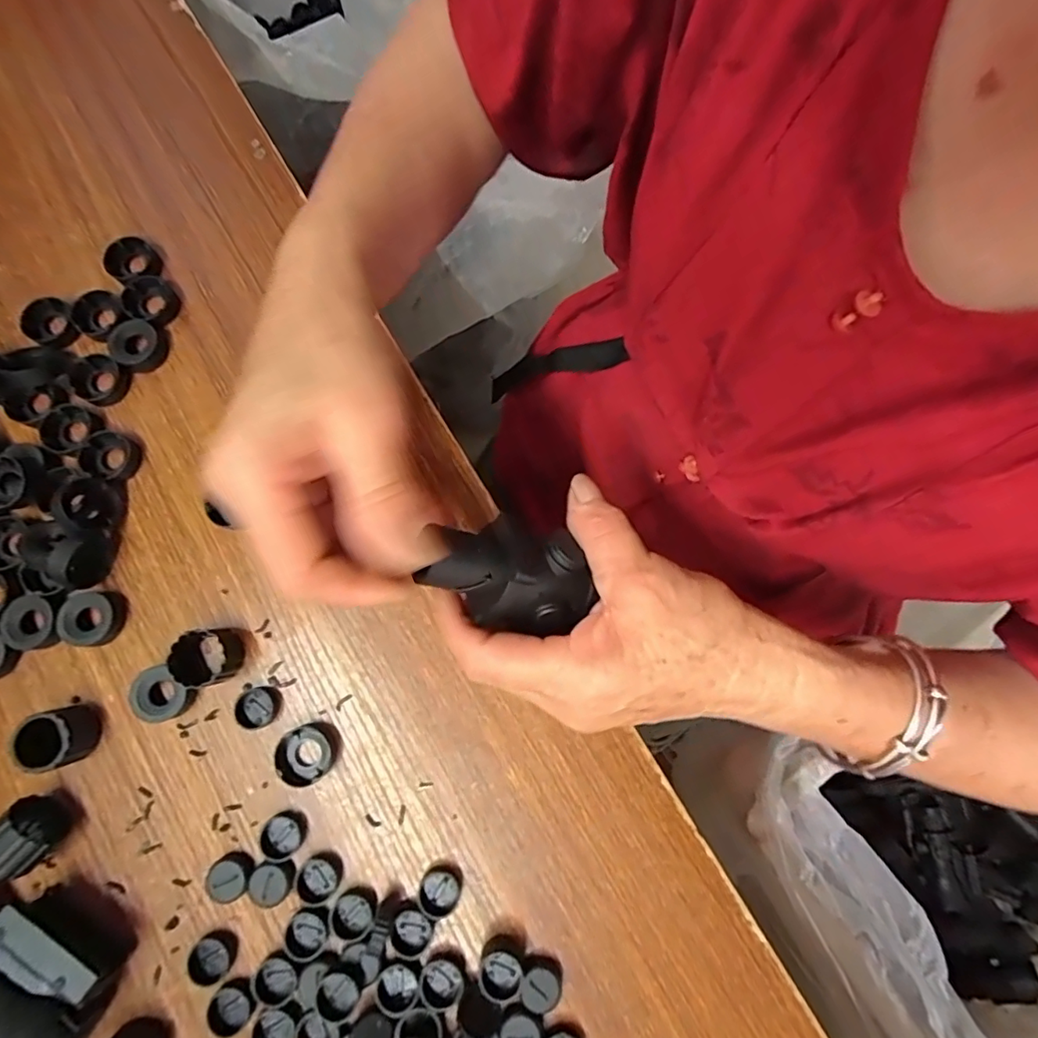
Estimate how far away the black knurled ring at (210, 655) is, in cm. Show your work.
Opposite edges: (166, 658), (246, 658)
Actual span: about 4.3 cm
Span in the image = 246 - 166 = 80 px
Focal length: about 540 px
Depth = focal length * actual span / span in the image = 540 * 4.3 / 80 = 29.0 cm
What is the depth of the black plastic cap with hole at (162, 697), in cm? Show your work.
Opposite edges: (138, 675), (183, 714)
Actual span: about 3.3 cm
Span in the image = sqrt((183 - 138)^2 + (714 - 675)^2) = 60 px
Depth = focal length * actual span / span in the image = 540 * 3.3 / 60 = 29.7 cm
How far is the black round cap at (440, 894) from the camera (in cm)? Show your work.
Opposite edges: (440, 863), (440, 918)
Actual span: about 2.9 cm
Span in the image = 918 - 863 = 55 px
Depth = focal length * actual span / span in the image = 540 * 2.9 / 55 = 28.5 cm
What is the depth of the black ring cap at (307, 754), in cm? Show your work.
Opposite edges: (274, 754), (339, 754)
Actual span: about 3.5 cm
Span in the image = 339 - 274 = 65 px
Depth = focal length * actual span / span in the image = 540 * 3.5 / 65 = 29.1 cm
